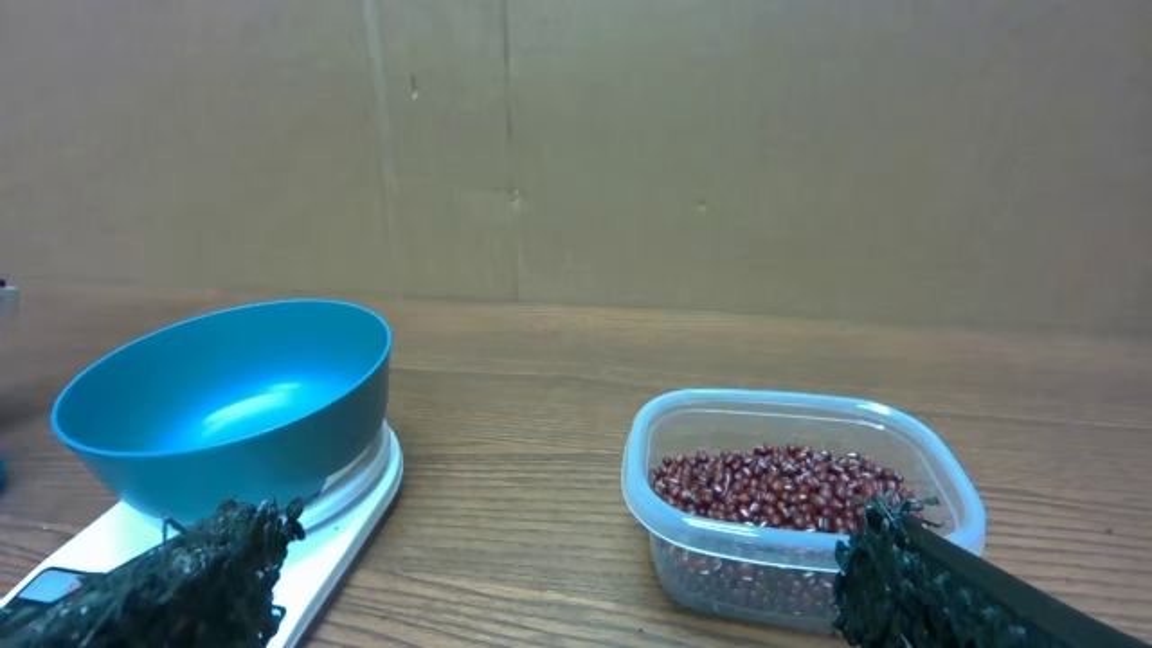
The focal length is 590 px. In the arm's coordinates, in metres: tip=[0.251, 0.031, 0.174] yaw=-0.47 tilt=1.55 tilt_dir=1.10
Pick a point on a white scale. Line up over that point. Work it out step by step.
White scale: at (342, 515)
Spot straight below the gripper: below the picture
Gap right in the picture ≈ -0.131 m
Gap up in the picture ≈ 0.174 m
Picture right, in the arm's axes = (cos(yaw), sin(yaw)) = (cos(-0.47), sin(-0.47)) = (0.892, -0.453)
Picture up, in the arm's axes = (-sin(yaw), cos(yaw)) = (0.453, 0.892)
Move = gap right * picture right + gap up * picture up = -0.131 * (0.892, -0.453) + 0.174 * (0.453, 0.892) = (-0.038, 0.215) m
New position = tip + move = (0.251, 0.031) + (-0.038, 0.215) = (0.213, 0.246) m
Distance to move = sqrt((-0.038)^2 + 0.215^2) = 0.218 m
Lined up before the move (within 0.02 m)? 0.218 >= 0.02, so no
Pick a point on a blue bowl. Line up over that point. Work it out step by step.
Blue bowl: at (225, 411)
Spot straight below the gripper: below the picture
Gap right in the picture ≈ -0.231 m
Gap up in the picture ≈ 0.247 m
Picture right, in the arm's axes = (cos(yaw), sin(yaw)) = (cos(-0.47), sin(-0.47)) = (0.892, -0.453)
Picture up, in the arm's axes = (-sin(yaw), cos(yaw)) = (0.453, 0.892)
Move = gap right * picture right + gap up * picture up = -0.231 * (0.892, -0.453) + 0.247 * (0.453, 0.892) = (-0.094, 0.325) m
New position = tip + move = (0.251, 0.031) + (-0.094, 0.325) = (0.157, 0.356) m
Distance to move = sqrt((-0.094)^2 + 0.325^2) = 0.338 m
Lined up before the move (within 0.02 m)? 0.338 >= 0.02, so no
